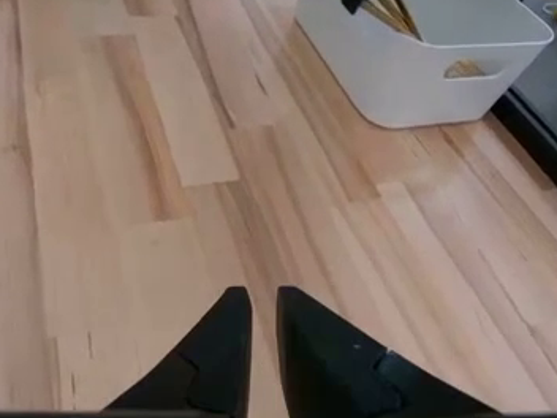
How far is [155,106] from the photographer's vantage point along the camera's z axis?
0.379 metres

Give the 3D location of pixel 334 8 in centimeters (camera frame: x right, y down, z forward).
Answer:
(4.5, -16.4, 43.0)

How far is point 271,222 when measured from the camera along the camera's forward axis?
333 millimetres

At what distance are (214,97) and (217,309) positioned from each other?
1.090 feet

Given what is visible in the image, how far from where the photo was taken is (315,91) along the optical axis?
43.7 cm

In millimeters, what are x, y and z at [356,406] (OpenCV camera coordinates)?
(10, 25, 66)

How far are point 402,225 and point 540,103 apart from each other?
1.991 metres

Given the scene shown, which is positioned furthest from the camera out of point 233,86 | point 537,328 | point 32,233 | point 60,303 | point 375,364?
point 233,86

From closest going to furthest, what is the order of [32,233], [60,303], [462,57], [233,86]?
[60,303], [32,233], [462,57], [233,86]

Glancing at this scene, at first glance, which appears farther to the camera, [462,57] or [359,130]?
[359,130]

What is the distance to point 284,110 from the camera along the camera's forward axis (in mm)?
411

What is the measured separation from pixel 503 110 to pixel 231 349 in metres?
0.452

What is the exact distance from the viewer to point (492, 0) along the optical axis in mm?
437

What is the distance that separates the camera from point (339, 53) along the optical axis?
17.33 inches

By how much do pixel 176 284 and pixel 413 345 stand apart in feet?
0.458

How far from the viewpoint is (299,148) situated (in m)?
0.386

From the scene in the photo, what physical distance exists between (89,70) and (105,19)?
0.075 metres

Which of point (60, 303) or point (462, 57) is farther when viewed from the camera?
point (462, 57)

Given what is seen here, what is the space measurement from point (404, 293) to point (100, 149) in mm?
218

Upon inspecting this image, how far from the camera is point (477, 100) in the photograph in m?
0.430

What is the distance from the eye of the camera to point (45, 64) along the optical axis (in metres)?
0.381

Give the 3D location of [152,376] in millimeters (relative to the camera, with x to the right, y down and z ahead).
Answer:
(-16, 22, 65)

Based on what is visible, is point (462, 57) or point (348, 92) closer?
point (462, 57)
